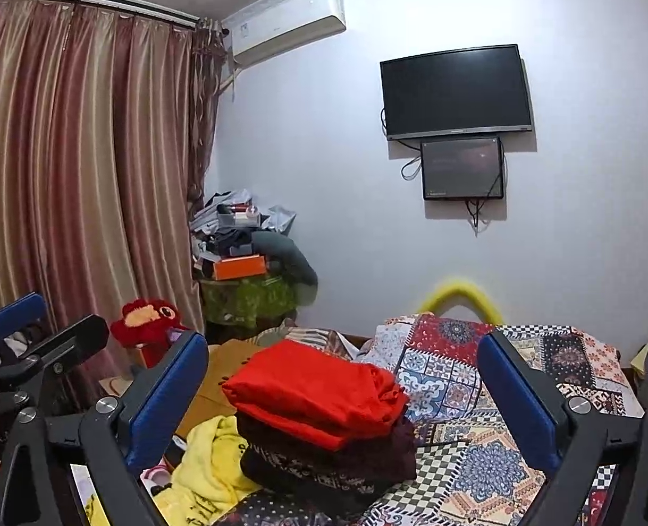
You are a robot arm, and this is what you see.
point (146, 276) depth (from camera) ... 1.70m
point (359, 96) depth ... 1.62m
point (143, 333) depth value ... 1.09m
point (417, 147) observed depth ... 1.53m
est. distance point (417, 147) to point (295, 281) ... 1.08m
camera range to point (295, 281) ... 2.05m
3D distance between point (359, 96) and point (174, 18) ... 1.50m
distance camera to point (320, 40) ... 1.66m
